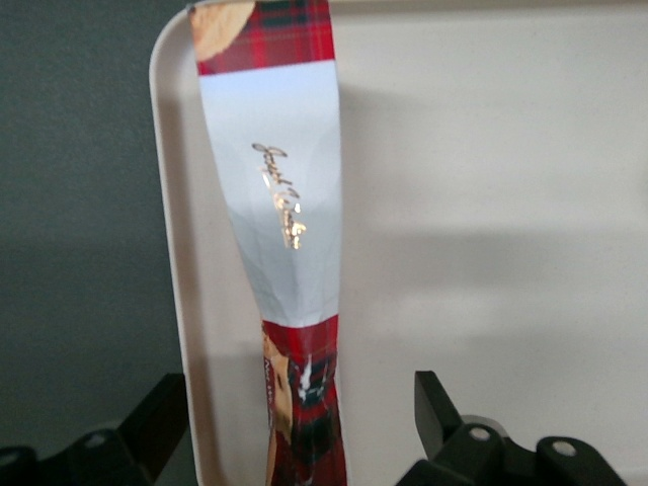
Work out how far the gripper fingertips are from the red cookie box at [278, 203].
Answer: 3.4 inches
